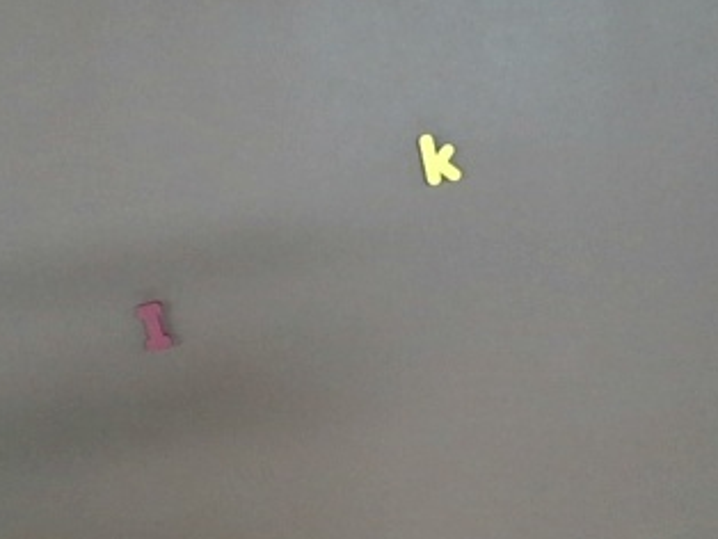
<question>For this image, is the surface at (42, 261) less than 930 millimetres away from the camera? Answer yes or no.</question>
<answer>yes</answer>
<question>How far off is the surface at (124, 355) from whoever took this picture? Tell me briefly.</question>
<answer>Estimated at 598 millimetres.</answer>
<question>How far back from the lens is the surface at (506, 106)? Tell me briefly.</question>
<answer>It's 584 millimetres away.</answer>
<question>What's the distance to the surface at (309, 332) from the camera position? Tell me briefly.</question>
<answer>It's roughly 601 millimetres from the lens.</answer>
